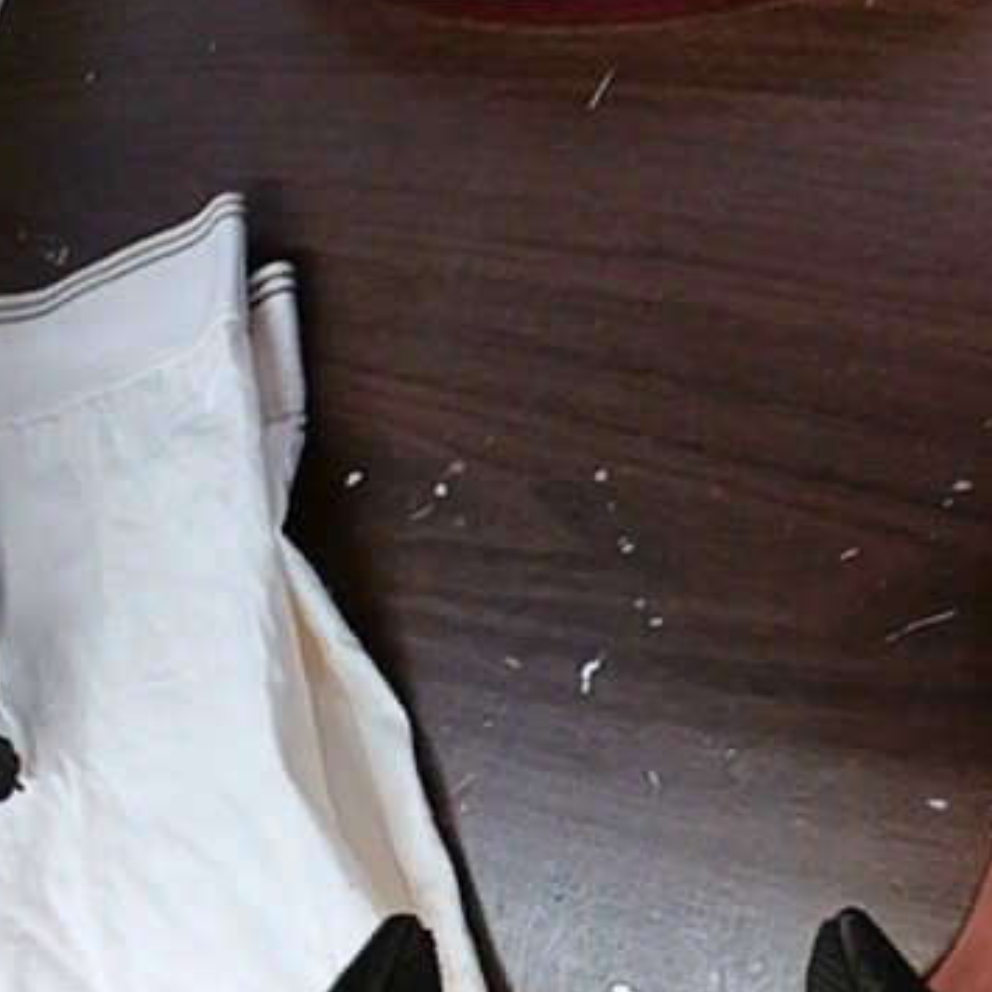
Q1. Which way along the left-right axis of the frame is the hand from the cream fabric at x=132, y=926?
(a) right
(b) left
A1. a

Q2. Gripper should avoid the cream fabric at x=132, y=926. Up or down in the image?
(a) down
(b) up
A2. b

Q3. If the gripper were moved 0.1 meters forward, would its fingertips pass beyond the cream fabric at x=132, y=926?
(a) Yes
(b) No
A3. a

